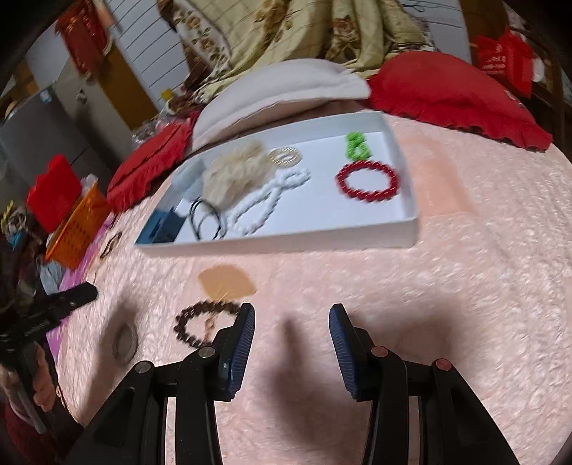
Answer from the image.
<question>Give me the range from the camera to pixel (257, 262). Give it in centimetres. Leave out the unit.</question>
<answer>20.3</answer>
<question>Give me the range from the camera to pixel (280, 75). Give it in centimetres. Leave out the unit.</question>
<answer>31.5</answer>
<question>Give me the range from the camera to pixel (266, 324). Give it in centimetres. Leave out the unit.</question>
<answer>16.5</answer>
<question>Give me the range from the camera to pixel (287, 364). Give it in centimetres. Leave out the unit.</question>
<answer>14.1</answer>
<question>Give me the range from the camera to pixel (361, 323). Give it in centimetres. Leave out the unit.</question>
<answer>14.0</answer>
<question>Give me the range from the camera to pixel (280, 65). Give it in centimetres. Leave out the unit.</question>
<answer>34.4</answer>
